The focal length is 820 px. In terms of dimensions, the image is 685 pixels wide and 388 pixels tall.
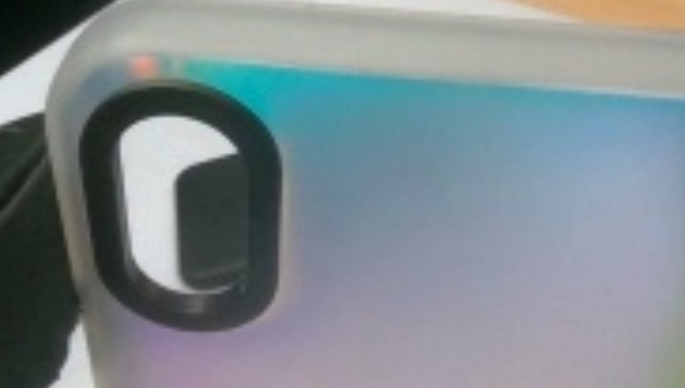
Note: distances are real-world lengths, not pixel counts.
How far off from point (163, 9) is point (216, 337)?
3.4 centimetres

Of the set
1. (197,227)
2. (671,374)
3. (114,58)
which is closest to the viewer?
(114,58)

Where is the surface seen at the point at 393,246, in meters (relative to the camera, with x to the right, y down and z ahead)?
(0.005, 0.005, 0.076)

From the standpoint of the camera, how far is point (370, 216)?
74mm

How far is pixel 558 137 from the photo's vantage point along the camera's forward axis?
6.9 cm

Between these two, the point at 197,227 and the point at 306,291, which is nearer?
the point at 306,291

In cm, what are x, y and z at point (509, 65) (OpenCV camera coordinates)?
(1.4, -1.0, 6.6)

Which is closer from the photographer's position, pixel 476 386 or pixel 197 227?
pixel 476 386

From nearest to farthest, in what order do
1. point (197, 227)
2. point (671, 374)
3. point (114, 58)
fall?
point (114, 58) < point (671, 374) < point (197, 227)

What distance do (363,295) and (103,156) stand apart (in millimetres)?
28

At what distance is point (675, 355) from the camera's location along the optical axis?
0.084m

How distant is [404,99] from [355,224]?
0.014 metres

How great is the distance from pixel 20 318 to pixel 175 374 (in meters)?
0.018

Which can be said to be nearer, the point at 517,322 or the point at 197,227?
the point at 517,322

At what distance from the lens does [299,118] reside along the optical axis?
0.068m

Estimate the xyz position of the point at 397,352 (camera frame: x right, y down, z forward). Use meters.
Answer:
(0.005, 0.016, 0.085)

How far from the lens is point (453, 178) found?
0.235 ft

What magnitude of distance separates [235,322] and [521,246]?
1.14 inches

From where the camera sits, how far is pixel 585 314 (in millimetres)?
81

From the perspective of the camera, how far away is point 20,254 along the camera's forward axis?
7.6cm

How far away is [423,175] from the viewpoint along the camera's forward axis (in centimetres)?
7.1

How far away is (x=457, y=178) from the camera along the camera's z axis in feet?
0.235

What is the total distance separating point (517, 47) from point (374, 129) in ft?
0.045
